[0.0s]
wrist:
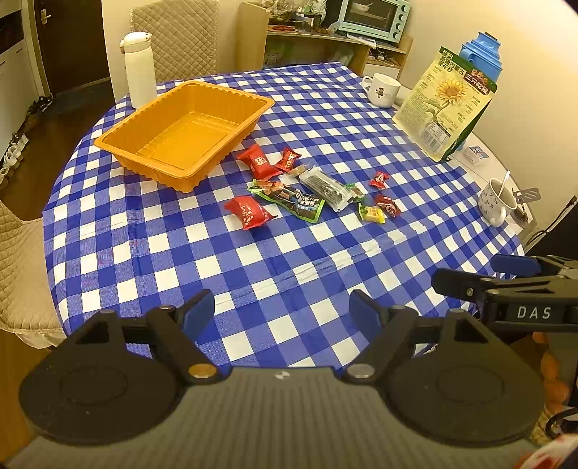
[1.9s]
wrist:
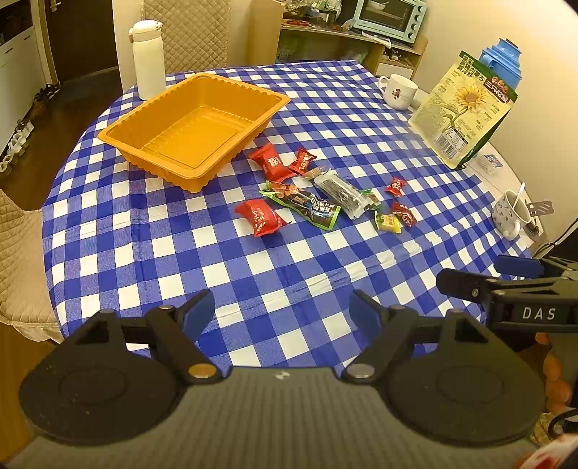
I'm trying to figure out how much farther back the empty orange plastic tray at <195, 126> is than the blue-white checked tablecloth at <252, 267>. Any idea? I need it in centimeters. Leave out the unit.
13.6
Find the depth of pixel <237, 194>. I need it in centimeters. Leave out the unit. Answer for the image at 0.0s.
39.9
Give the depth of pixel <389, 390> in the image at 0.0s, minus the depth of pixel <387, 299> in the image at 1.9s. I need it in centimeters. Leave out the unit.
-27.5
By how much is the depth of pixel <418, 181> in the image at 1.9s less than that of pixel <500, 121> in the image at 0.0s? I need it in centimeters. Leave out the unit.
34.8
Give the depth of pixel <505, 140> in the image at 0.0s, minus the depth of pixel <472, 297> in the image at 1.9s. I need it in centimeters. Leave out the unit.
69.5
